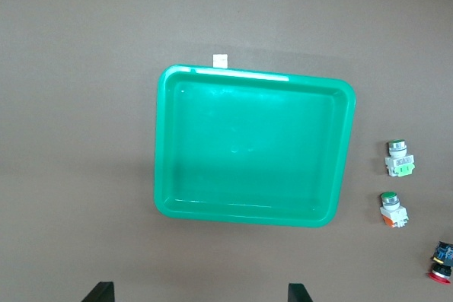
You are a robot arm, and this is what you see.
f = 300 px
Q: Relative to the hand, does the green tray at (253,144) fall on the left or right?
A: right
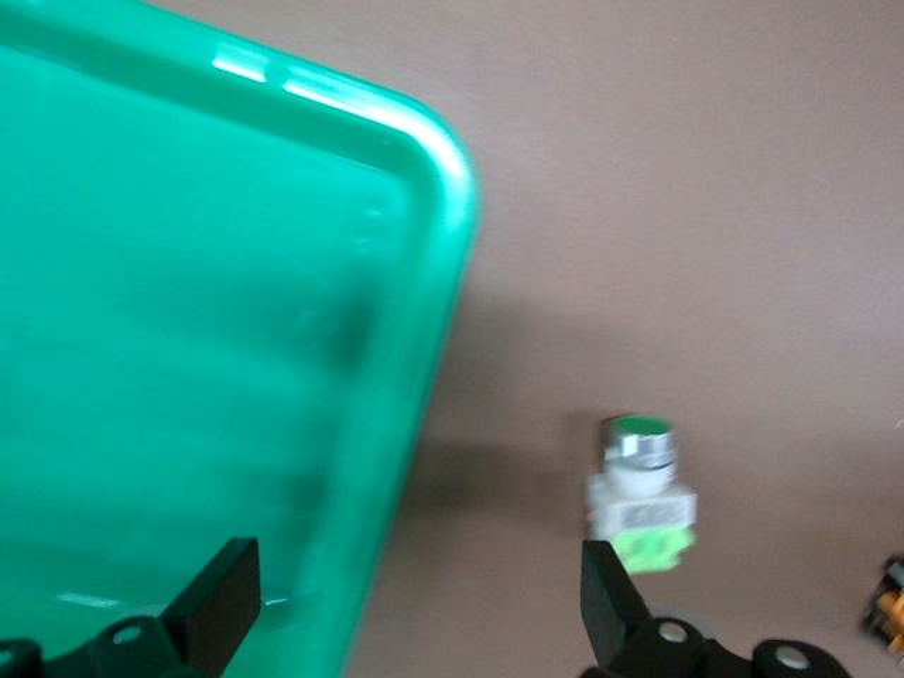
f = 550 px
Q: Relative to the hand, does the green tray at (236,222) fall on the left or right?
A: left
